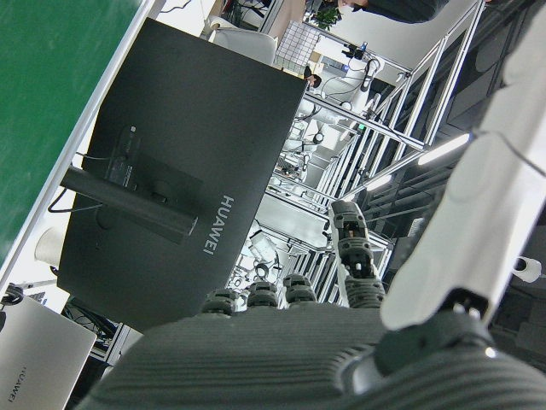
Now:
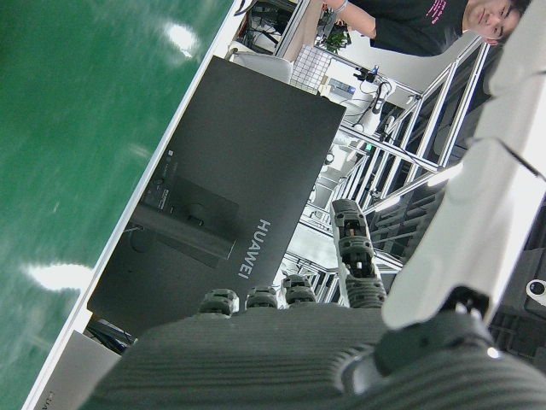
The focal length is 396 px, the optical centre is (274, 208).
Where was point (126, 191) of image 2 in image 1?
[45, 162]
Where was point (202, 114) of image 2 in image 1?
[163, 89]
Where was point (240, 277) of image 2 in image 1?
[205, 253]
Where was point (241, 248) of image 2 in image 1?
[206, 224]
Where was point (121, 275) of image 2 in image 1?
[89, 253]
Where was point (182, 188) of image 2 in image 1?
[145, 165]
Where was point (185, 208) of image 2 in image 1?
[149, 185]
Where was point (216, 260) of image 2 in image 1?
[181, 237]
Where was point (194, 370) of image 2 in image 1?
on the gripper
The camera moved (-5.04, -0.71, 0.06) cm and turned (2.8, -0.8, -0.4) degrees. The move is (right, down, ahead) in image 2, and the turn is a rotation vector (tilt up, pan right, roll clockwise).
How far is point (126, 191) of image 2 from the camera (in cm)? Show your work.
Same point in image 1: (45, 162)
Lens distortion: small
Corrected for the turn = (45, 162) rotated by (-2.8, 0.8, 0.4) degrees = (54, 180)
Disparity in x = 54 - 126 = -72 px
Pixels from centre = 54 - 274 = -220 px
Depth = (focal length · move right - pixels from centre · move ahead) / disparity = (396 · (-5.04) - (-220) · 0.06) / (-72) = (-1995.84 - (-13.2)) / (-72) = -1982.64 / (-72) = 27.5 cm
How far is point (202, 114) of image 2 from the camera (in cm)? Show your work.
Same point in image 1: (163, 89)
Lens distortion: small
Corrected for the turn = (163, 89) rotated by (-2.8, 0.8, 0.4) degrees = (171, 109)
Disparity in x = 171 - 202 = -31 px
Pixels from centre = 171 - 274 = -103 px
Depth = (focal length · move right - pixels from centre · move ahead) / disparity = (396 · (-5.04) - (-103) · 0.06) / (-31) = (-1995.84 - (-6.18)) / (-31) = -1989.66 / (-31) = 64.2 cm
